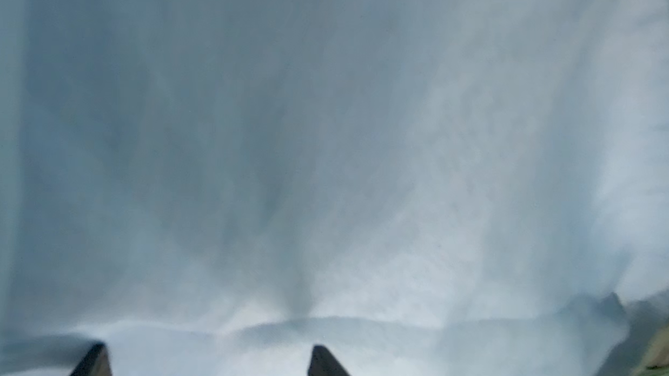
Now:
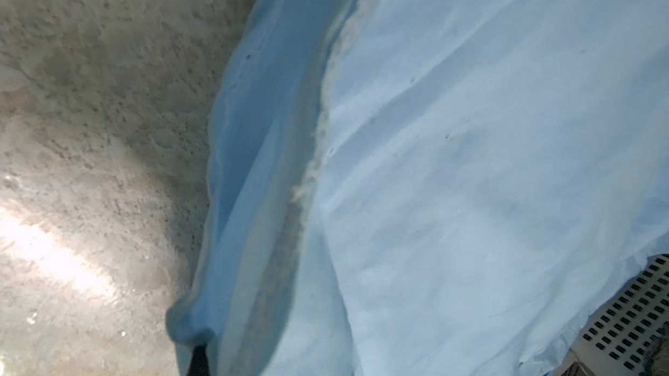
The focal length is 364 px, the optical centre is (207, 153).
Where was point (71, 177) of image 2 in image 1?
out of view
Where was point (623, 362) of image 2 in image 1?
out of view
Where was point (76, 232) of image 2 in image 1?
out of view
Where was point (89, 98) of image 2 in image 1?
out of view
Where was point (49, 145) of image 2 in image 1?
out of view
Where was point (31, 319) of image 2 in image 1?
out of view
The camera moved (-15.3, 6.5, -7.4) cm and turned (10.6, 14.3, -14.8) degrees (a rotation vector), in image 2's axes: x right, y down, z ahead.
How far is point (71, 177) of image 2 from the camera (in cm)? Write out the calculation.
Match in image 1: out of view, so can't triangulate
Depth by eye ≈ 10.4 cm
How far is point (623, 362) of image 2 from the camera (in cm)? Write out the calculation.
Match in image 1: out of view, so can't triangulate
Depth by eye ≈ 43.5 cm
